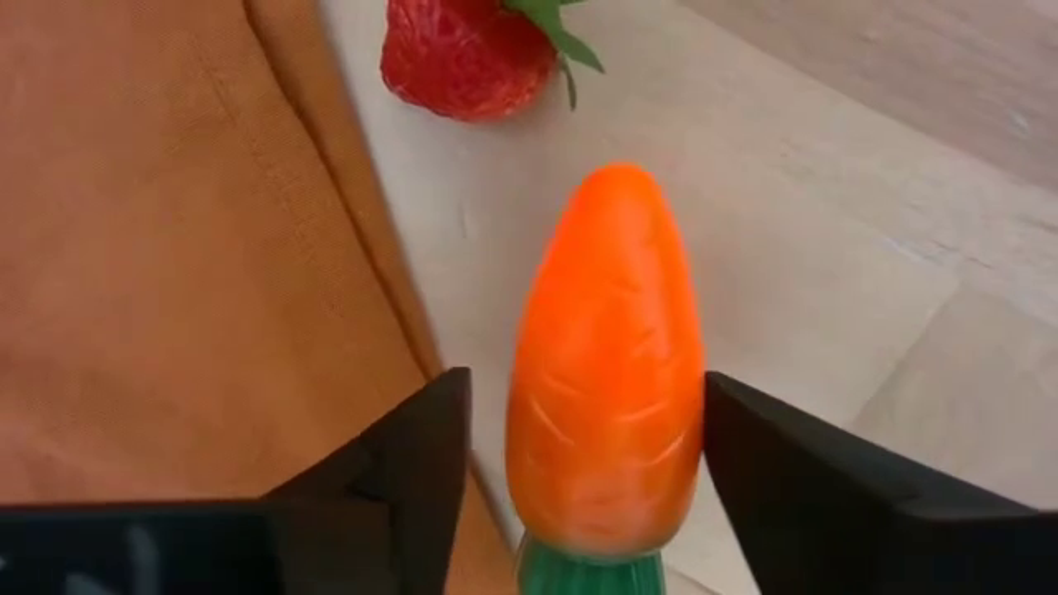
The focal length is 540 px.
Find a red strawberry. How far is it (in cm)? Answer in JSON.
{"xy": [471, 60], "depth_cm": 9.3}
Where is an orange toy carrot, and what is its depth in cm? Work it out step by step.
Pixel: (604, 357)
Edge pixels: (511, 379), (703, 379)
Span in pixels = 703 - 511 = 192 px
Physical span ≈ 3.4 cm
Depth = focal length · physical span / span in pixels = 540 · 3.4 / 192 = 9.6 cm
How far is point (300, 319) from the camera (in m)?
0.129
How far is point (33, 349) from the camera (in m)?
0.135
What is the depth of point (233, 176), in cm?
12.4
